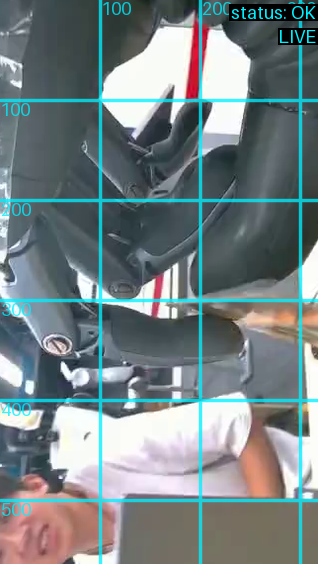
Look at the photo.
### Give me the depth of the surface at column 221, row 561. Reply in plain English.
0.245 m, roughly.

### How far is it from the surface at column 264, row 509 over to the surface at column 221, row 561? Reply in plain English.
0.045 m

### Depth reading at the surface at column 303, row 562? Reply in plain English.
Roughly 0.270 m.

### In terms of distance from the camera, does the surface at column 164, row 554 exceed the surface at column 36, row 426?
no

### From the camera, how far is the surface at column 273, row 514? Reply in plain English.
It's 0.272 m away.

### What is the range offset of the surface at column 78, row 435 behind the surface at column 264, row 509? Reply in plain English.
Close to 1.663 m.

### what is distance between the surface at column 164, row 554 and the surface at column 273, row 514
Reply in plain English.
The distance is about 0.083 m.

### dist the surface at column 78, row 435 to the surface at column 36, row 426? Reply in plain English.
Roughly 0.197 m.

